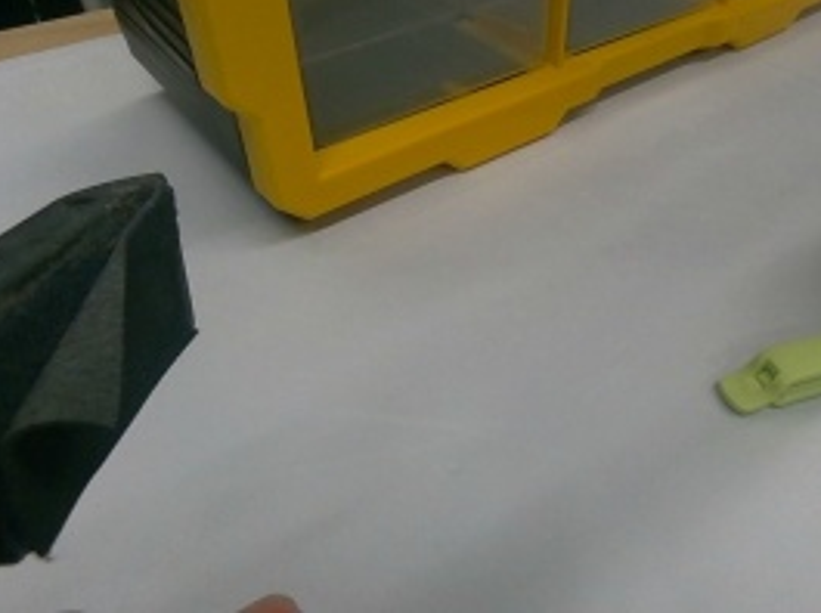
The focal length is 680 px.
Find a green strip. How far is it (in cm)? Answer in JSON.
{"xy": [800, 376], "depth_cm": 18.0}
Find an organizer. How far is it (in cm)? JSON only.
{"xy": [500, 10], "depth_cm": 25.8}
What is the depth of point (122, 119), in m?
0.300
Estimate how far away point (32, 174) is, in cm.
26.5
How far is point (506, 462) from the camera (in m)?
0.171
